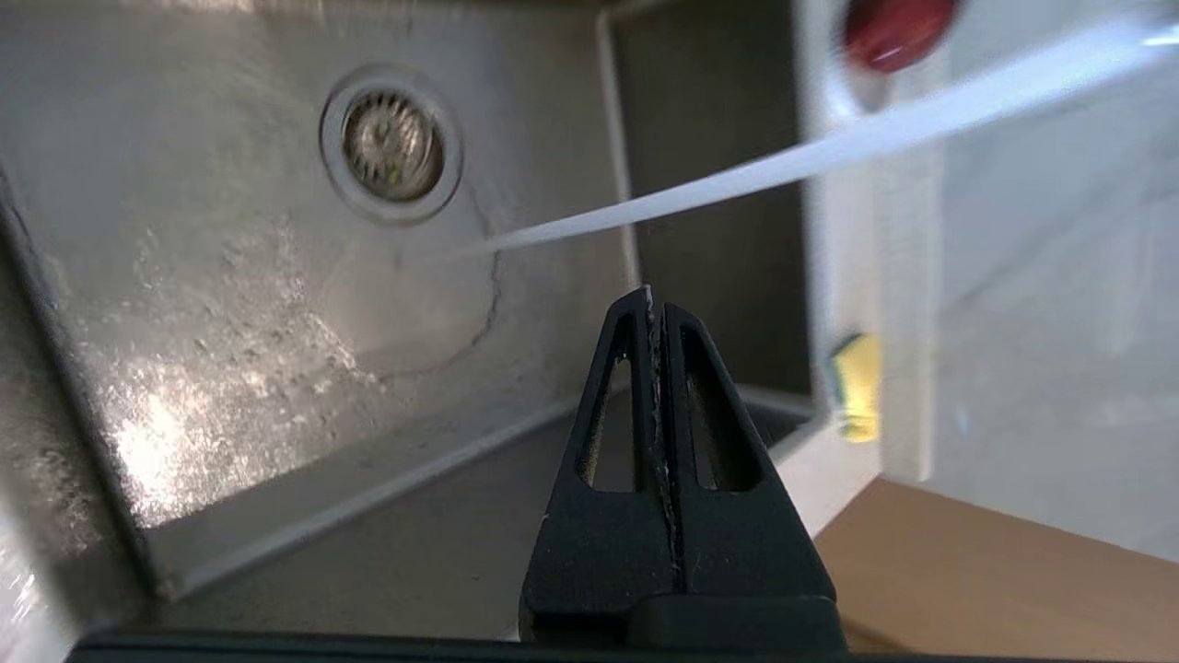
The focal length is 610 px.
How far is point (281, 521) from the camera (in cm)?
45.7
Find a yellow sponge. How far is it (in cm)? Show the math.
Position in the image: (857, 357)
Opposite edges: (855, 336), (862, 441)
Span in the image = √((862 − 855)² + (441 − 336)²) = 105 px
True span ≈ 9.8 cm
Depth = focal length × true span ÷ span in the image = 610 × 9.8 ÷ 105 = 56.9 cm
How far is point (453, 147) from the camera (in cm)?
51.9
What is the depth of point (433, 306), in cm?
52.5
